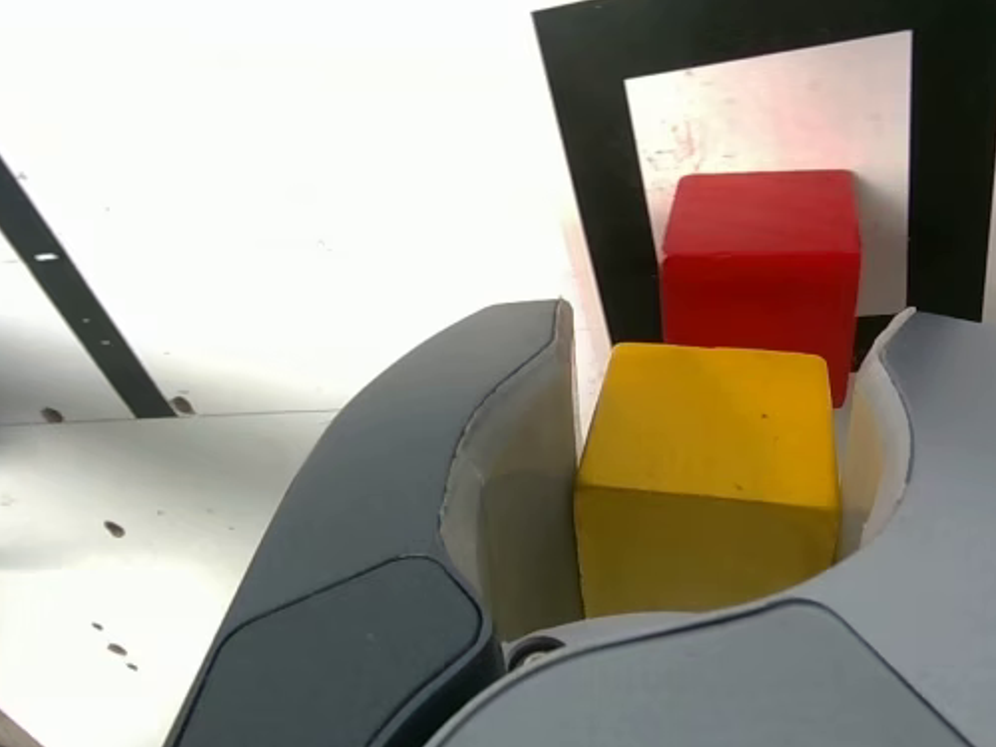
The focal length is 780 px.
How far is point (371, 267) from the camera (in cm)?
22.6
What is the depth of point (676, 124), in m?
0.182
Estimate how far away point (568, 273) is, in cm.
21.4
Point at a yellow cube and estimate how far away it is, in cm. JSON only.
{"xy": [708, 475], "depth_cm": 11.4}
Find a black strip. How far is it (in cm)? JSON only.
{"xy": [42, 261], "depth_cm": 25.2}
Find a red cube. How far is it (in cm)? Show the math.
Position in the image: (763, 277)
Edge pixels: (662, 287), (859, 287)
Size in pixels = 859 − 662 = 197 px
Physical size ≈ 3.9 cm
Distance = focal length × physical size / size in pixels = 780 × 3.9 / 197 = 15.4 cm
